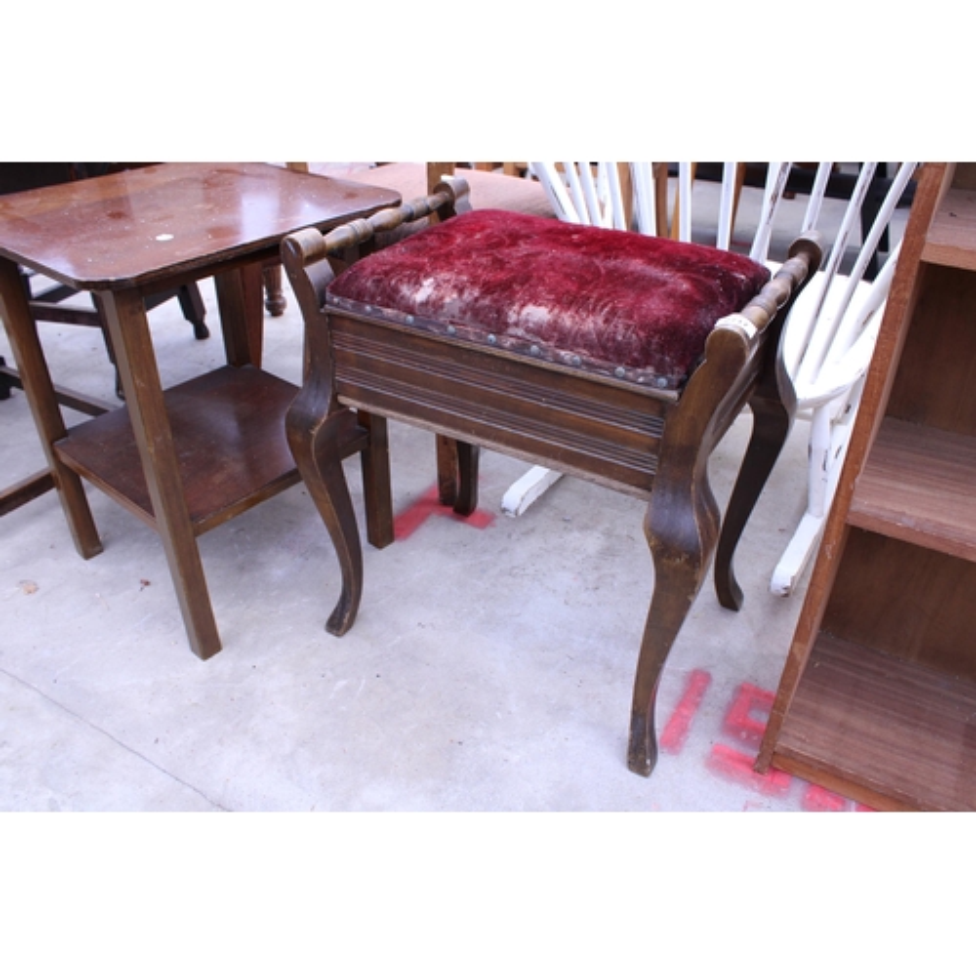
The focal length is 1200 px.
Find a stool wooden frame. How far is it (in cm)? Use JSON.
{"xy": [539, 432], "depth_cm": 132.7}
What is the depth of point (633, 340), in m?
1.23
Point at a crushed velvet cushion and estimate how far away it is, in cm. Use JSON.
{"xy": [557, 293], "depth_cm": 128.6}
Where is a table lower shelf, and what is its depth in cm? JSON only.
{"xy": [203, 446], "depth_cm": 169.9}
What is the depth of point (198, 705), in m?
1.54
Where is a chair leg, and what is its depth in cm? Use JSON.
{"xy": [670, 600], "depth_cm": 131.4}
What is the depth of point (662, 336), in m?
1.23
